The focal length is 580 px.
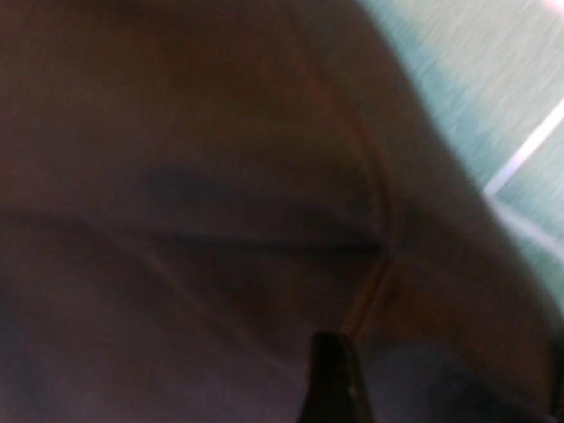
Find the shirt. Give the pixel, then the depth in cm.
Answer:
[82,144], 11.6 cm

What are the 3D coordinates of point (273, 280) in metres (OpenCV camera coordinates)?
(-0.002, 0.015, 0.125)

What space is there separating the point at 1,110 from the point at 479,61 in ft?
0.306

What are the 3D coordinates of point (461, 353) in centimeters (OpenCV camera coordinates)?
(3.7, 2.9, 12.2)

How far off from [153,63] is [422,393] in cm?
8.8

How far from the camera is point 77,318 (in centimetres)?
13.3

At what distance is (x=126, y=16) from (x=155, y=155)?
1.05 inches

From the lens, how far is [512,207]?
0.387 feet

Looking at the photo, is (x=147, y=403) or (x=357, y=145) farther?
(x=147, y=403)

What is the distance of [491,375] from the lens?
12.3 centimetres

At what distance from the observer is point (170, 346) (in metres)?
0.133

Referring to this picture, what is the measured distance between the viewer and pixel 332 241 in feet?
0.392

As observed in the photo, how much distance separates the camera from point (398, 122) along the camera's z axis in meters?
0.111

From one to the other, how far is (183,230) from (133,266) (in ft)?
0.051

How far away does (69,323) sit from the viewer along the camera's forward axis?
133mm

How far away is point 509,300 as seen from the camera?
0.390ft
